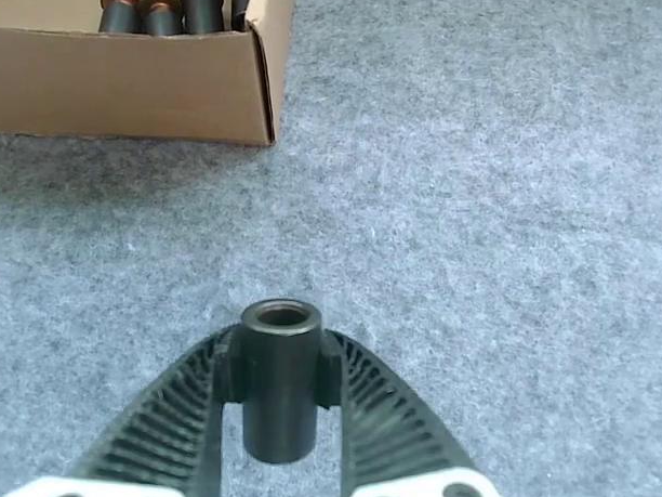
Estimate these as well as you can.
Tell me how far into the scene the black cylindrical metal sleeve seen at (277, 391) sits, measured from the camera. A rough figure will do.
11 centimeters
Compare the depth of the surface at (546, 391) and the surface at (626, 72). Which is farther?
the surface at (626, 72)
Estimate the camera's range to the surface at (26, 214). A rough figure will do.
21 centimeters
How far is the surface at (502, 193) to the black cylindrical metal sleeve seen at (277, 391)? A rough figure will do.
14 centimeters
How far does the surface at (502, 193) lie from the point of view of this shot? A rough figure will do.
20 centimeters
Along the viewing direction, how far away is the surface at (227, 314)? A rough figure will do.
19 centimeters
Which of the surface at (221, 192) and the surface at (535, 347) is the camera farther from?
the surface at (221, 192)
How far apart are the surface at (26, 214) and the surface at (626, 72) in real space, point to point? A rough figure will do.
27 centimeters
